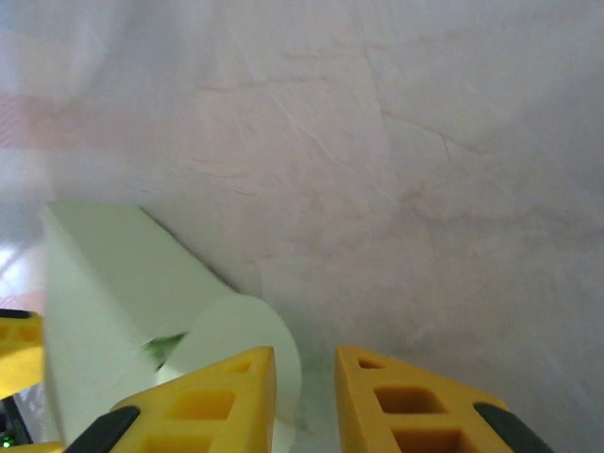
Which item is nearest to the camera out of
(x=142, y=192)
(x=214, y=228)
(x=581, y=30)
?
(x=581, y=30)

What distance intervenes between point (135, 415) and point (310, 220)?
69 millimetres

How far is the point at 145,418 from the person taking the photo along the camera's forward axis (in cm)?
6.0

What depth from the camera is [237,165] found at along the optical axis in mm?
133

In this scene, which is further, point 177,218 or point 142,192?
point 142,192

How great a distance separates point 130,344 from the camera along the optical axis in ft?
0.365

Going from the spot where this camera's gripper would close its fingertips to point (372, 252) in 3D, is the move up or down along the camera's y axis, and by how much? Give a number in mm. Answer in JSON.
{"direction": "up", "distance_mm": 28}

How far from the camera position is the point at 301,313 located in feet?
0.390

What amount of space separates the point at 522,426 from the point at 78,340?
14.9 cm

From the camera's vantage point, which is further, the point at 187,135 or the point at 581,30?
the point at 187,135

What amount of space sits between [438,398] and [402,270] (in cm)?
3.5

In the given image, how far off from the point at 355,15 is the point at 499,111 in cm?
4.6

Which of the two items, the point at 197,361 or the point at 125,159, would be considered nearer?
the point at 197,361

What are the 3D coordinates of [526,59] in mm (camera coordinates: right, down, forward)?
(45, -33, 72)

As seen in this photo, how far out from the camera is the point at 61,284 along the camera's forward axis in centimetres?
15.4

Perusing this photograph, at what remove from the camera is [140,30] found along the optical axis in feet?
0.559

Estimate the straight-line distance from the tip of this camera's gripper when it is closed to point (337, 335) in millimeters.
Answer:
20

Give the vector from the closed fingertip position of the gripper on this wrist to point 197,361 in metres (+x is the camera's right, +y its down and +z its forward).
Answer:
(-0.029, 0.002, 0.008)

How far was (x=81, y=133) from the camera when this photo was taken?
23.0 cm

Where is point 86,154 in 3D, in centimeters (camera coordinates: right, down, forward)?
(-13.0, -4.5, 22.7)

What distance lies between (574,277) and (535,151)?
0.026m

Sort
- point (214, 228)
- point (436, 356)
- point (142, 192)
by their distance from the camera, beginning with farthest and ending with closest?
point (142, 192)
point (214, 228)
point (436, 356)

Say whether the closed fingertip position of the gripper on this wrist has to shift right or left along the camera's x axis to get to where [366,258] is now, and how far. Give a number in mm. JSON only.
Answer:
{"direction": "right", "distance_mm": 17}

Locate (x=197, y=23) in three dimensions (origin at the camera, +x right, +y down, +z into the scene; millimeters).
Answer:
(-38, -78, 141)

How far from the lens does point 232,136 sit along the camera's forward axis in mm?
133

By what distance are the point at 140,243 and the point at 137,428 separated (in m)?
0.107

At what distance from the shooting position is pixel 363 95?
9.7cm
